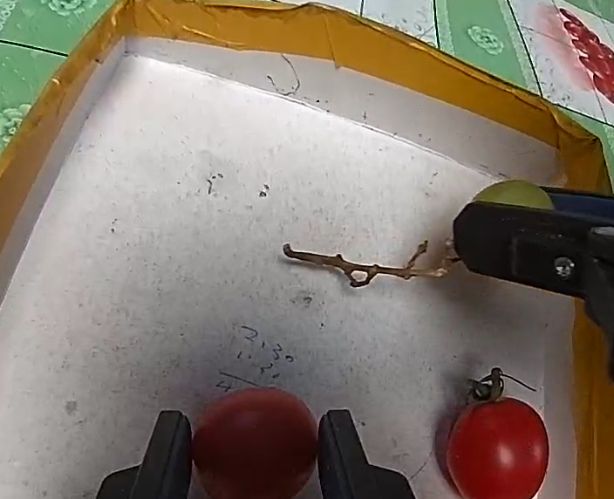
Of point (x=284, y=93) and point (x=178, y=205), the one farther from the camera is point (x=284, y=93).
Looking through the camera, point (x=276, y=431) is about 11 centimetres away.
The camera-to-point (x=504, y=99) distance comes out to 18 centimetres.
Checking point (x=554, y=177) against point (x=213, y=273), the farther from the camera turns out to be point (x=554, y=177).
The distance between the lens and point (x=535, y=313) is 19 centimetres.
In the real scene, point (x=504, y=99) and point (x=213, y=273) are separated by 12 centimetres, point to point.
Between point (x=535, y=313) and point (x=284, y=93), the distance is 12 centimetres.
